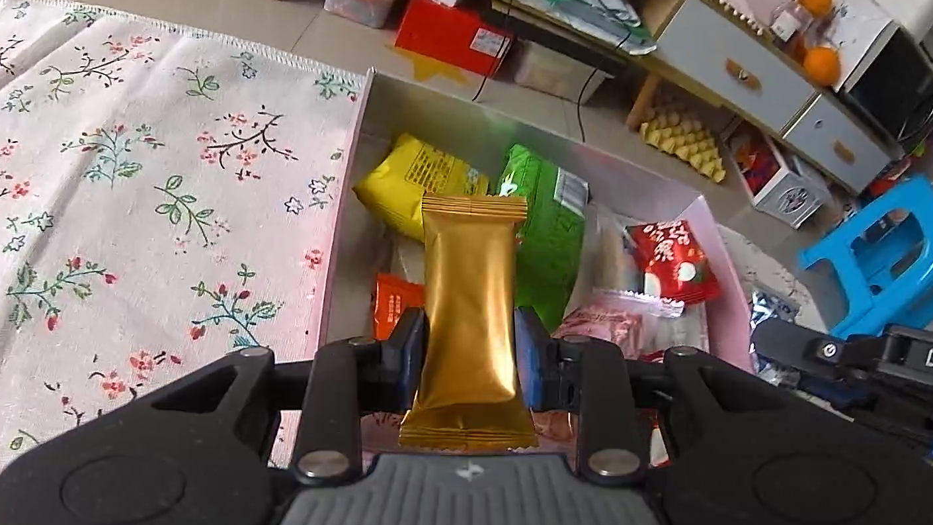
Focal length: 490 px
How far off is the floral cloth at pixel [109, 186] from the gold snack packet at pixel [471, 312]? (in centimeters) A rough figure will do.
The segment joining the gold snack packet at pixel [471, 312] and the floral cloth at pixel [109, 186] has a length of 18 centimeters.
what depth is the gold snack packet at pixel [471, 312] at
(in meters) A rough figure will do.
The gold snack packet at pixel [471, 312] sits 0.15 meters from the camera.
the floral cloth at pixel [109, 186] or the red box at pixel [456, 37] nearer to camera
In this photo, of the floral cloth at pixel [109, 186] and the red box at pixel [456, 37], the one closer to the camera is the floral cloth.
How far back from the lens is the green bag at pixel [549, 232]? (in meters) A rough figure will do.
Along the camera's viewing axis, the green bag at pixel [549, 232] is 0.23 meters out.
